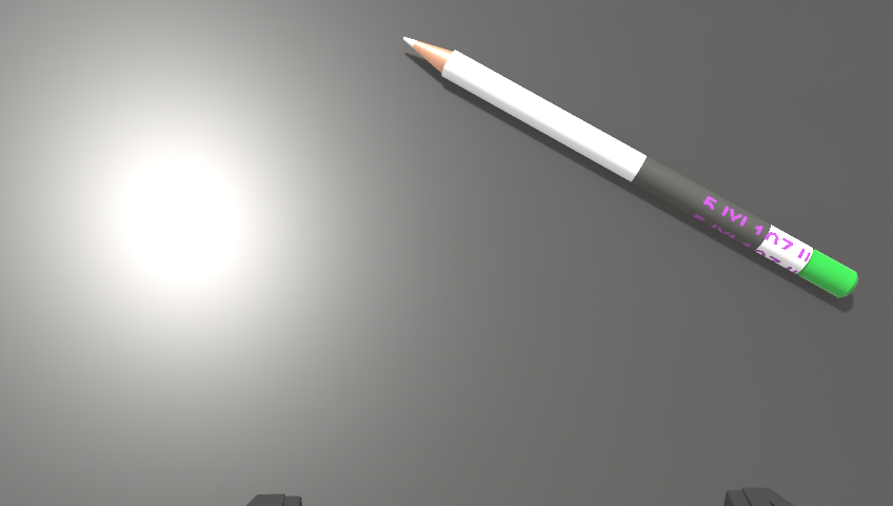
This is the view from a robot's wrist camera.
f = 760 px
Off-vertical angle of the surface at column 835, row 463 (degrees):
90
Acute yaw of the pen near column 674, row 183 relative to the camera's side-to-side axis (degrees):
29
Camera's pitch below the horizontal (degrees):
62
